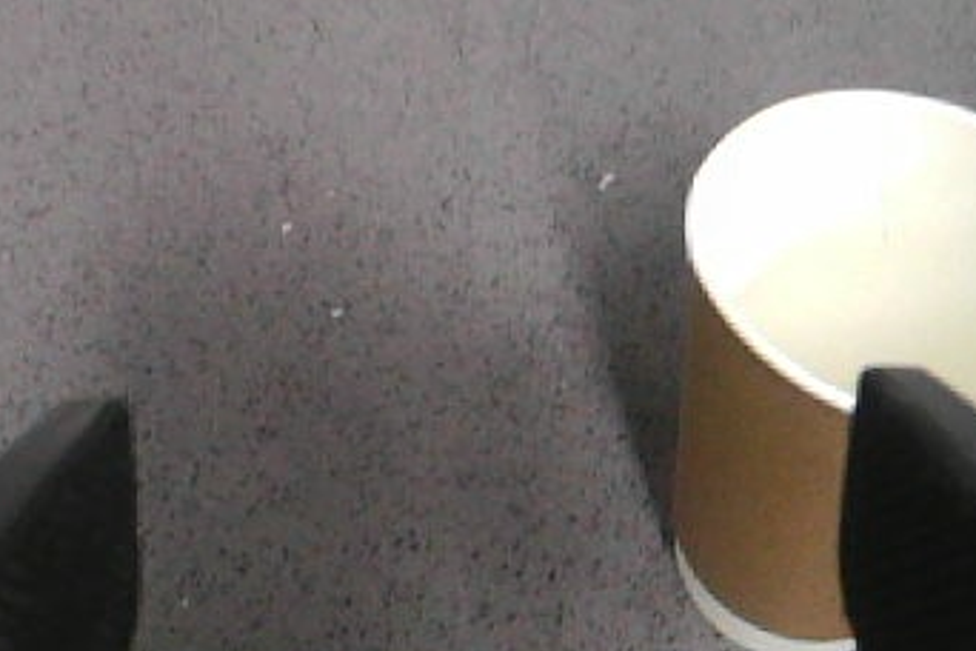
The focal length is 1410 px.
Input: Which way should I slide the crop box to centre the cup, right or left?
Output: right
Input: In the camera's view, which way, right or left, should the cup be pushed to move it toward the gripper?
Output: left
